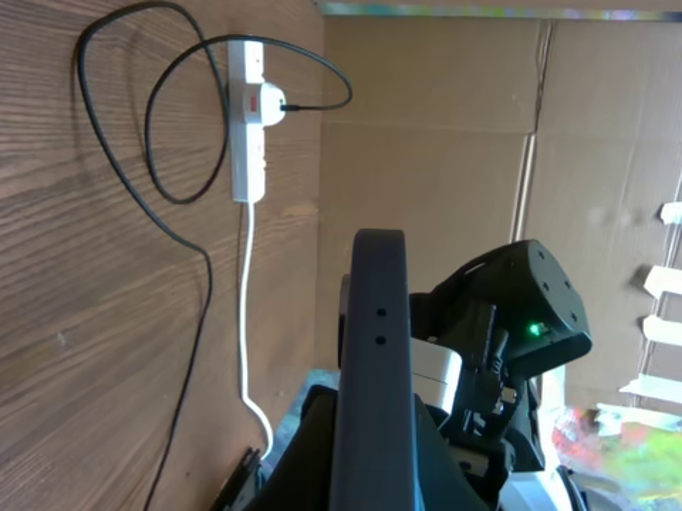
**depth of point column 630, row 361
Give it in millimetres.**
979

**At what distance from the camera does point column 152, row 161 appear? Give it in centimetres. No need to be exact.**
44

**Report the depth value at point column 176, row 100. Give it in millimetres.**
472

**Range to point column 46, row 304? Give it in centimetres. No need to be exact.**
34

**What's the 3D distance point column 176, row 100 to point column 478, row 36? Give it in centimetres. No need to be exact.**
66

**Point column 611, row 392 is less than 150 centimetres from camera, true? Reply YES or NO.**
YES

